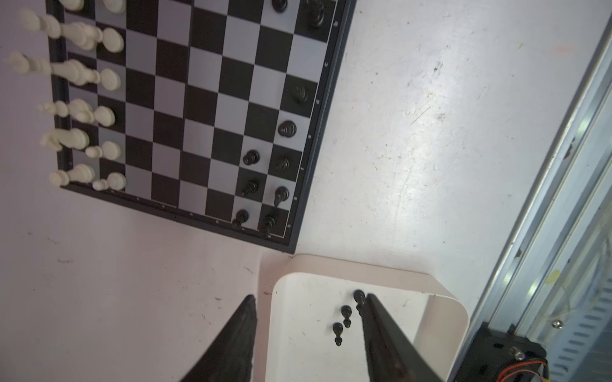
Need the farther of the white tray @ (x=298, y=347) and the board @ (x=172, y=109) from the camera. the white tray
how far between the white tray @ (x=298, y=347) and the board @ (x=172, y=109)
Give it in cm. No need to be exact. 29 cm
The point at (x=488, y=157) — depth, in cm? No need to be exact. 20 cm
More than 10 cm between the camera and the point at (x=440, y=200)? yes
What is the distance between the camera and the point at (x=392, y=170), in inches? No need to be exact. 8 in
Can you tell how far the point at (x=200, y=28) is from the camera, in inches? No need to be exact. 7 in
